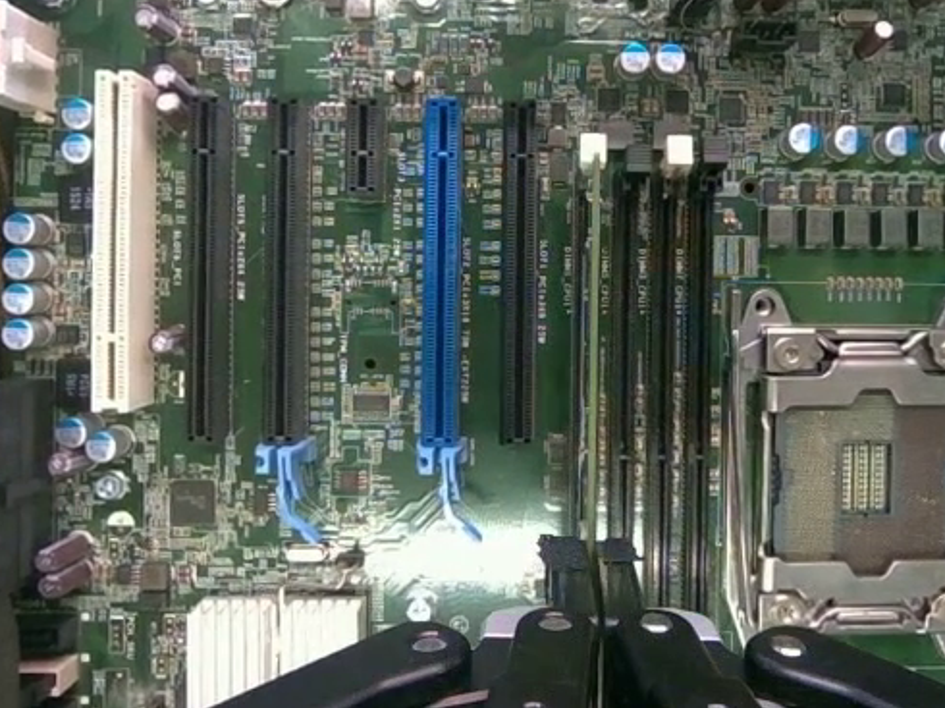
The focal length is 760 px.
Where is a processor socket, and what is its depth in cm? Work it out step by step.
Pixel: (868, 508)
Opposite edges: (870, 631), (878, 326)
Span in pixels = √((878 - 870)² + (631 - 326)²) = 305 px
Physical span ≈ 8.5 cm
Depth = focal length × physical span / span in pixels = 760 × 8.5 / 305 = 21.2 cm
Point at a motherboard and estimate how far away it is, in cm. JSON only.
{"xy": [427, 276], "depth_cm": 20.3}
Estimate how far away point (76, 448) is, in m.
0.199
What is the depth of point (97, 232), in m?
0.192
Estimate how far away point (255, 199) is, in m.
0.207
